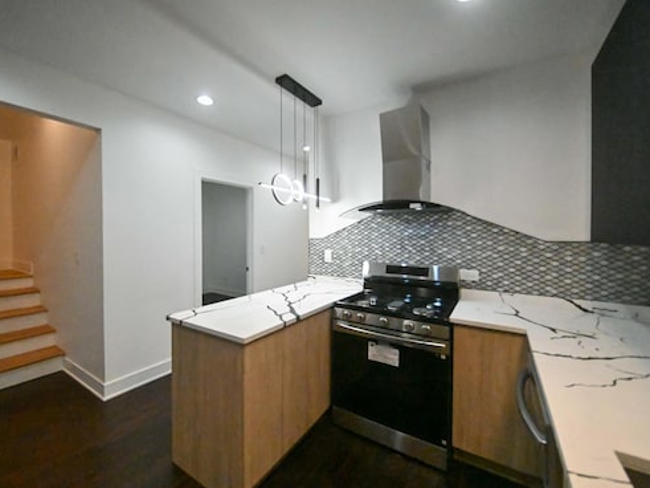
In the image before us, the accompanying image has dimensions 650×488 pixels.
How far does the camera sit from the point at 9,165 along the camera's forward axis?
11.8ft

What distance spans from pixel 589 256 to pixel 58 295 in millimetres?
4485

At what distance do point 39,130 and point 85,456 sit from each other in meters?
3.42

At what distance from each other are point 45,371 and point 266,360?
2708mm

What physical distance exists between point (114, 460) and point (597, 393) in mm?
2377

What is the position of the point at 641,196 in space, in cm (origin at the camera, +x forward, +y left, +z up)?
(124, -116, 17)

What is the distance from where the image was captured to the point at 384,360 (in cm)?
186

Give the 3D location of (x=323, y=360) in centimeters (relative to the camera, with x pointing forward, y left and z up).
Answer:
(200, 4, -81)

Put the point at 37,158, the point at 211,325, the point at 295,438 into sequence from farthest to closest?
the point at 37,158 → the point at 295,438 → the point at 211,325

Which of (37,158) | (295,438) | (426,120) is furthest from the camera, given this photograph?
(37,158)

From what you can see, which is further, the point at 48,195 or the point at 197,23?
the point at 48,195

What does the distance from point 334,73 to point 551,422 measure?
7.47ft

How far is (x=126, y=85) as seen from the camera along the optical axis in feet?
7.26

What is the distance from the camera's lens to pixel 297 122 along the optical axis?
310cm

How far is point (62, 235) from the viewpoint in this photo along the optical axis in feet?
8.65

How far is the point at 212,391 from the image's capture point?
141 centimetres

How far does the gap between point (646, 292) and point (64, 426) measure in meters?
3.85

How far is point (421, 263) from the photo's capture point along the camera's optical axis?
249 centimetres

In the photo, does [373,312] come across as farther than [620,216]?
Yes

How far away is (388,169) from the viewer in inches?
93.5

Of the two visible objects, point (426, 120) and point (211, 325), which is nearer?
point (211, 325)

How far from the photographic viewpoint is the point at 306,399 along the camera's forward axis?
1.82 metres

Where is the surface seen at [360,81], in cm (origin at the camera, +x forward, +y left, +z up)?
(235, -24, 126)
